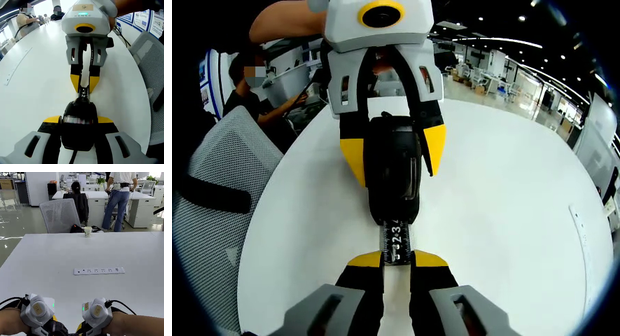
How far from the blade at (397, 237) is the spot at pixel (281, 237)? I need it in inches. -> It's about 5.8 inches.
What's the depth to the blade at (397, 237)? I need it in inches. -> It's about 5.1 inches away.
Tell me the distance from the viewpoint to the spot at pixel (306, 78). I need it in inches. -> It's about 31.2 inches away.
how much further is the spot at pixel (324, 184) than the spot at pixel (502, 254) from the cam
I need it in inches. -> The spot at pixel (324, 184) sits 2.7 inches further back.
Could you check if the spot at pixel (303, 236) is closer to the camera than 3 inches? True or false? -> false
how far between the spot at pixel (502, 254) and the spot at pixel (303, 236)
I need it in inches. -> Around 9.1 inches.
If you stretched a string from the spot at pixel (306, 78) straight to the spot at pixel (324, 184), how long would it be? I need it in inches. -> It's about 45.7 inches.
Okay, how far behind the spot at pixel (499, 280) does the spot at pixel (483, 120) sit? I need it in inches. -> Around 9.4 inches deeper.
